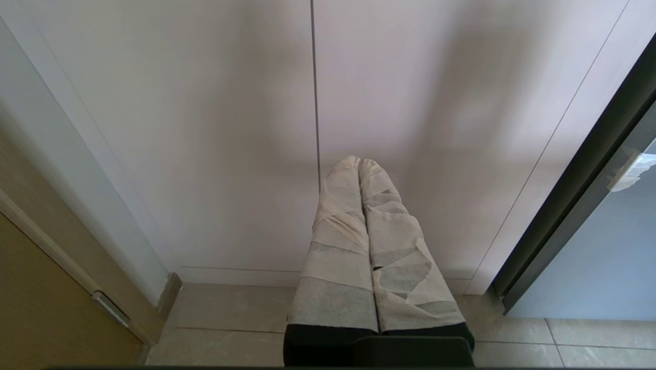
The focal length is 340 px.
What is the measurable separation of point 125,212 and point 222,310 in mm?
425

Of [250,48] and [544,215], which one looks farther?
[544,215]

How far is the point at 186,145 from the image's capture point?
2.303 feet

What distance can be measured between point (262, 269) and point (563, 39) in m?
0.898

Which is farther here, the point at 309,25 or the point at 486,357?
the point at 486,357

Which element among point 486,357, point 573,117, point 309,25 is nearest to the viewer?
point 309,25

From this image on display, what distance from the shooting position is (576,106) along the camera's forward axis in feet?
2.033

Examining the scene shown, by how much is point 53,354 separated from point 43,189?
0.315 meters

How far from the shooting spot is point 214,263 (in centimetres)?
102.6

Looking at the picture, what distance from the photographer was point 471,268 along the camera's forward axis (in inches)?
39.81

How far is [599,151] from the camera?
676mm

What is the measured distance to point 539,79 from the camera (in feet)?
1.910

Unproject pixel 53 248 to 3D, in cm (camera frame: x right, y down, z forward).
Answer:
(-48.7, 11.2, 60.9)

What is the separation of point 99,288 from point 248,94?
522 millimetres

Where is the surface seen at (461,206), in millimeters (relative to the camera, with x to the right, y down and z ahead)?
(311, 50, 820)

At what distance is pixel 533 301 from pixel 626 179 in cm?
47.8

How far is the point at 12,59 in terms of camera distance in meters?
0.532

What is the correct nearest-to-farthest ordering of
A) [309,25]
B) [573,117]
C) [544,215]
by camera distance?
[309,25], [573,117], [544,215]

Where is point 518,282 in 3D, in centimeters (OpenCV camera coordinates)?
(52.6, 26.8, 96.1)

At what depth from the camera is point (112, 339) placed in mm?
810

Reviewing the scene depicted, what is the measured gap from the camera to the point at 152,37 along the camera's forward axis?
0.545 m

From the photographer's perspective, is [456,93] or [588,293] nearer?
[456,93]

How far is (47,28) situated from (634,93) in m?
0.957
